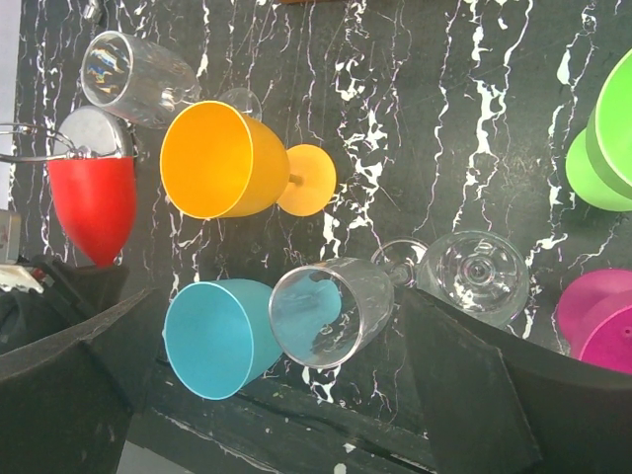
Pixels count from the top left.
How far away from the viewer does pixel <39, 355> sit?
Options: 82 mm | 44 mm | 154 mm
82 mm
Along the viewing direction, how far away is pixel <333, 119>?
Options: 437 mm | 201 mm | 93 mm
437 mm
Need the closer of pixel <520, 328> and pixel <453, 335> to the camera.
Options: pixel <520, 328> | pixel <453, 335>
pixel <453, 335>
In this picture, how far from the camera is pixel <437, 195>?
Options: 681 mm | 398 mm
398 mm
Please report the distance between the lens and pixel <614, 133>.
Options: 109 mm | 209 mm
209 mm
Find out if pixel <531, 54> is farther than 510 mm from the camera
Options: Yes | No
No
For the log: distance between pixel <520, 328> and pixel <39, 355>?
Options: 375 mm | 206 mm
375 mm
